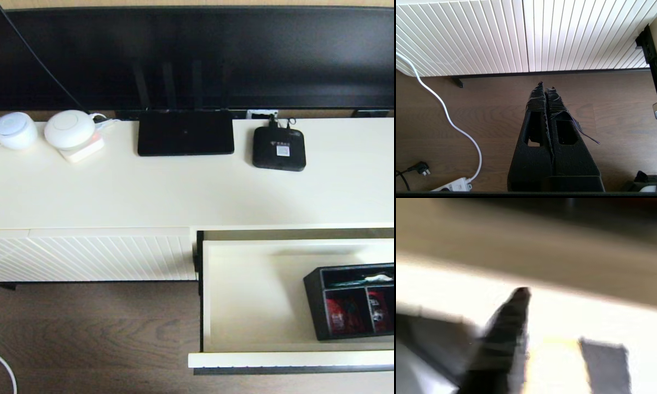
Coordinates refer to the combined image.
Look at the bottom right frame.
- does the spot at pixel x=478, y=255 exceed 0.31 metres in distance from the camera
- no
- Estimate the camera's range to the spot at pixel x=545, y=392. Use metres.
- 0.75 metres
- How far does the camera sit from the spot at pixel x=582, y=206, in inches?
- 10 inches
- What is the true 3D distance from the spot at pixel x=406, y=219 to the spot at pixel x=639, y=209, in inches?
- 6 inches
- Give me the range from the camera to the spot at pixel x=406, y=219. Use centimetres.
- 25 centimetres
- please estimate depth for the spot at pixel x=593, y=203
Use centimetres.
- 27 centimetres
